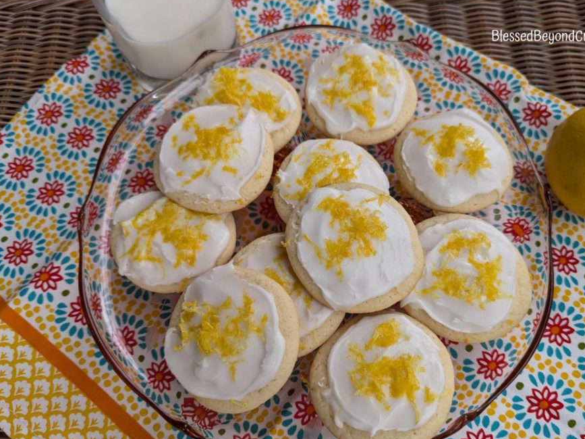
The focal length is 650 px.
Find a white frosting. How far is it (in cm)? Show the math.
Location: (213, 364)
Edge pixels: (217, 398), (231, 263)
Apparent size = √((231 − 217)² + (398 − 263)²) = 136 px
Real size ≈ 6.5 cm
Distance from the camera = focal length × real size ÷ apparent size = 650 × 6.5 ÷ 136 = 31.1 cm
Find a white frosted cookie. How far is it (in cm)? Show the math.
Location: (232, 338)
Edge pixels: (224, 412), (241, 268)
Apparent size = √((241 − 224)² + (412 − 268)²) = 145 px
Real size ≈ 6.9 cm
Distance from the camera = focal length × real size ÷ apparent size = 650 × 6.9 ÷ 145 = 30.9 cm
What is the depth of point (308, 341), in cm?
32.3
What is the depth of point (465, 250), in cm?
32.9
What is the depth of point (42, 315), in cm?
36.4
